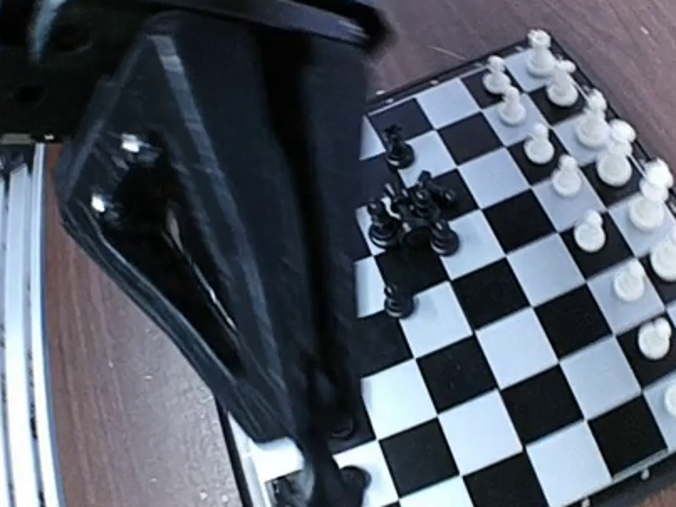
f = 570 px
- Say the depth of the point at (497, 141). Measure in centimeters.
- about 32.2 cm
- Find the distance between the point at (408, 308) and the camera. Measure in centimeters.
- about 28.9 cm
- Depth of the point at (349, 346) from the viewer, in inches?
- about 4.3 in
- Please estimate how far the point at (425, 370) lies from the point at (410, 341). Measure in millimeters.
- about 17 mm
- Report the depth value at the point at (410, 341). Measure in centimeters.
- about 28.5 cm
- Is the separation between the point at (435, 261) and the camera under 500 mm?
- yes
